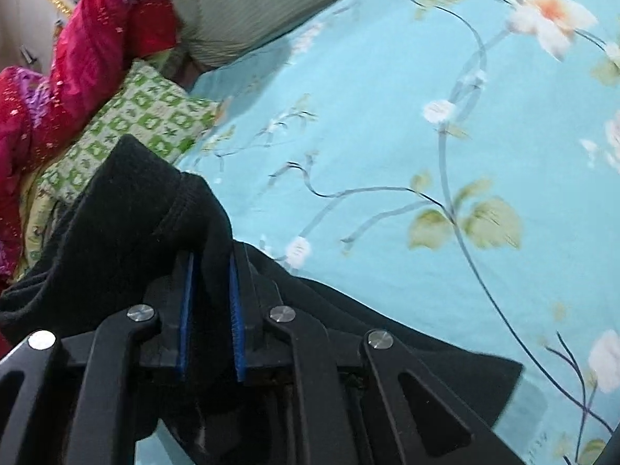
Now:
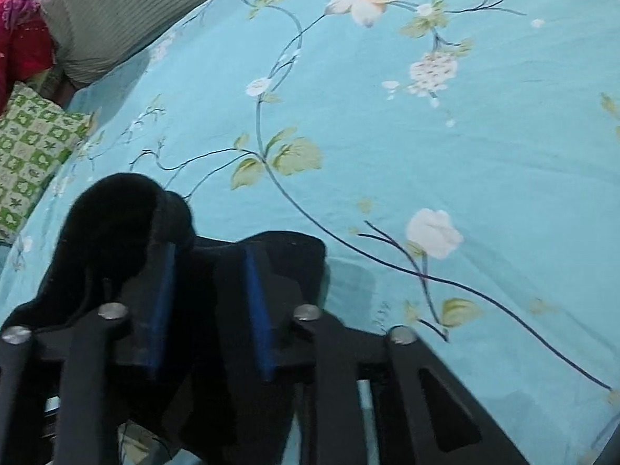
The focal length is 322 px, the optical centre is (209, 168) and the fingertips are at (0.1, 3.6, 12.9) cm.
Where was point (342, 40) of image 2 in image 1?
[532, 70]
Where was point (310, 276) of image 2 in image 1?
[497, 399]
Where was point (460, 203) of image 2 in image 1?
out of view
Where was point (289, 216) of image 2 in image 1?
[478, 305]
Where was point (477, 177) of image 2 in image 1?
out of view
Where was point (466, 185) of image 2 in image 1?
out of view
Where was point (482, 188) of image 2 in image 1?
out of view
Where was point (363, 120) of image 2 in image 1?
[565, 189]
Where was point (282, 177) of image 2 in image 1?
[474, 248]
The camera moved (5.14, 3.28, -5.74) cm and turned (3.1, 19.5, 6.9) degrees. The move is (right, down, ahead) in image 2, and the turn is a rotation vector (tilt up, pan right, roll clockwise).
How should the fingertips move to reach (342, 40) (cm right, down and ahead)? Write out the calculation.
Match in image 1: (532, 70)
Lens distortion: too large to triangulate
Depth by eye ≈ 28.4 cm
Right of the camera ≈ 13.3 cm
Down from the camera ≈ -12.8 cm
From the fingertips = (right, down, depth) - fingertips = (13.3, -12.8, 28.4) - (0.1, 3.6, 12.9) = (13.2, -16.4, 15.5) cm
Between the fingers? no
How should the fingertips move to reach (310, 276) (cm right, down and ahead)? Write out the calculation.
Match in image 1: (497, 399)
Lens distortion: too large to triangulate
Depth by eye ≈ 14.7 cm
Right of the camera ≈ 5.0 cm
Down from the camera ≈ 5.3 cm
From the fingertips = (right, down, depth) - fingertips = (5.0, 5.3, 14.7) - (0.1, 3.6, 12.9) = (4.9, 1.7, 1.8) cm
Between the fingers? no
